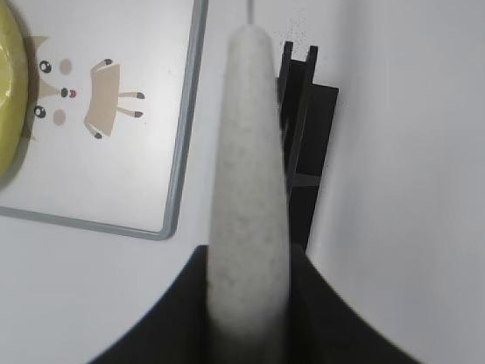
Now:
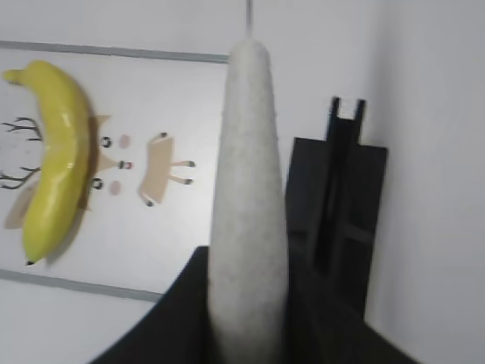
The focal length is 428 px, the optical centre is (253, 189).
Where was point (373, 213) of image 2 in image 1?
[320, 153]
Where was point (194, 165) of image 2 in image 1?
[144, 97]
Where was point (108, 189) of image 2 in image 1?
[51, 118]
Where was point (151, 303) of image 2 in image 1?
[104, 232]
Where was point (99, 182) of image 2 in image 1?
[41, 110]
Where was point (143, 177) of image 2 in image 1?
[88, 107]
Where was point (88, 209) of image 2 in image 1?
[32, 137]
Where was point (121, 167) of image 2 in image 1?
[64, 94]
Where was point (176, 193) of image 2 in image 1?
[125, 126]
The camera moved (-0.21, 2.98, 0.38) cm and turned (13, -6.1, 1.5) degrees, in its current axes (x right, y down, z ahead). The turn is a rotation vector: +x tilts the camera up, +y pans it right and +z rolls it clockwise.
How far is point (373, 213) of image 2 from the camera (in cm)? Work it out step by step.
Match in image 1: (320, 153)
Lens distortion: small
With the camera's turn undone = (320, 153) rotated by (-13, 6.1, -1.5) degrees = (369, 249)
Parallax in y = 249 - 213 = 36 px
Pixels from centre = 249 - 189 = 60 px
Depth = (focal length × move down - pixels from centre × move ahead) / parallax = (428 × 2.98 - 60 × 0.38) / 36 = (1275.44 - 22.8) / 36 = 1252.64 / 36 = 34.8 cm
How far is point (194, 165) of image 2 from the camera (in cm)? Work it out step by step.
Match in image 1: (144, 97)
Lens distortion: small
With the camera's turn undone = (144, 97) rotated by (-13, 6.1, -1.5) degrees = (192, 199)
Parallax in y = 199 - 165 = 34 px
Pixels from centre = 199 - 189 = 10 px
Depth = (focal length × move down - pixels from centre × move ahead) / parallax = (428 × 2.98 - 10 × 0.38) / 34 = (1275.44 - 3.8) / 34 = 1271.64 / 34 = 37.4 cm
